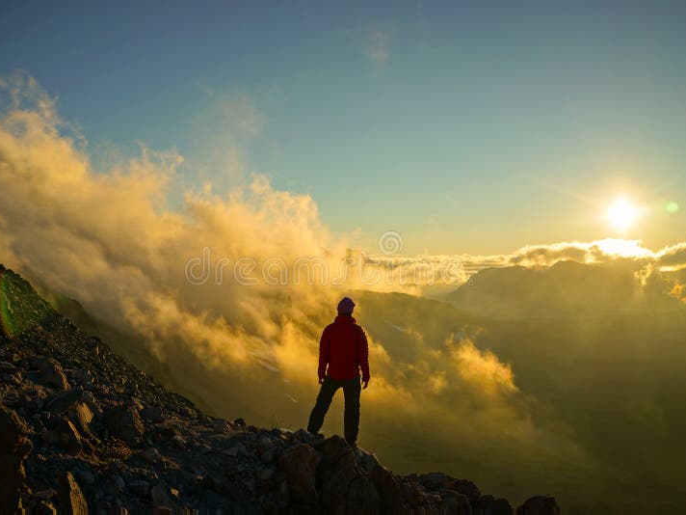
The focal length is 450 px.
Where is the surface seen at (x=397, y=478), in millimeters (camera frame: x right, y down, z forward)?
(1369, 5605, 11463)

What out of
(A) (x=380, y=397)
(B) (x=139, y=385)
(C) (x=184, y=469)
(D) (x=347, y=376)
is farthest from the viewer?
(A) (x=380, y=397)

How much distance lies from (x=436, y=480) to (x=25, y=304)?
18.1m

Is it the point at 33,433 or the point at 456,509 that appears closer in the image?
the point at 33,433

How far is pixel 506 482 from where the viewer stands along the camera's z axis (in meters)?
53.1

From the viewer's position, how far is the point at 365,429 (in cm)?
5537

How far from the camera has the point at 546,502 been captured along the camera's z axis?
11.4 metres

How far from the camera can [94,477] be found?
682cm

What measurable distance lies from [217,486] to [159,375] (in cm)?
2823

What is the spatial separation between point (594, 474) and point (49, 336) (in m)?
79.6

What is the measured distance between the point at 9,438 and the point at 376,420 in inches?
2306

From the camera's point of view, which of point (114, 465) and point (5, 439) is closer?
point (5, 439)

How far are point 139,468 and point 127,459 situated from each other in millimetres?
284

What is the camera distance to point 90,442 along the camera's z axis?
754 cm

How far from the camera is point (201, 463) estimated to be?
857cm

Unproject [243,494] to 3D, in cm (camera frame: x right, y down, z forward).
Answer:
(-187, 441, 835)

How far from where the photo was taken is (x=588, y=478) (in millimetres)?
65832

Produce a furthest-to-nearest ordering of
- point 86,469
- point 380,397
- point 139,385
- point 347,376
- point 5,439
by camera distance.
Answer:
point 380,397
point 139,385
point 347,376
point 86,469
point 5,439

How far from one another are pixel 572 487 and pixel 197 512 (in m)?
63.1

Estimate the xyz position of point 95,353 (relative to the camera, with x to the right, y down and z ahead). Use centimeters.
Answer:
(-1106, 429, 1985)

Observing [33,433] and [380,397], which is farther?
[380,397]

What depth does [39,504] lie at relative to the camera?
5556mm

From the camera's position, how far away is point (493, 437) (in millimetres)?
79079
